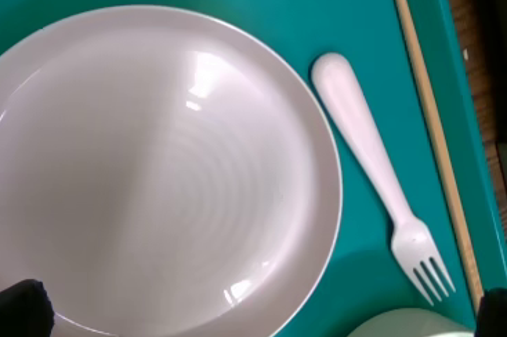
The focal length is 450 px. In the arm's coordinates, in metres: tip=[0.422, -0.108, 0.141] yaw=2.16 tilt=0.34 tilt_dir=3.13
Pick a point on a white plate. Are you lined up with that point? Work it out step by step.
White plate: at (136, 188)
Where the gripper would land: (208, 165)
Error right in the image ≈ -0.037 m
Error up in the image ≈ -0.012 m
Image right, in the arm's axes = (cos(yaw), sin(yaw)) = (cos(2.16), sin(2.16)) = (-0.556, 0.831)
Image up, in the arm's axes = (-sin(yaw), cos(yaw)) = (-0.831, -0.556)
Move = error right × image right + error up × image up = -0.037 × (-0.556, 0.831) + (-0.012) × (-0.831, -0.556) = (0.031, -0.024) m
Goal = tip + move = (0.422, -0.108) + (0.031, -0.024) = (0.453, -0.132) m
Distance to move = √(0.031² + (-0.024)²) = 0.039 m
Lined up (within 0.02 m)? 0.039 ≥ 0.02, so no
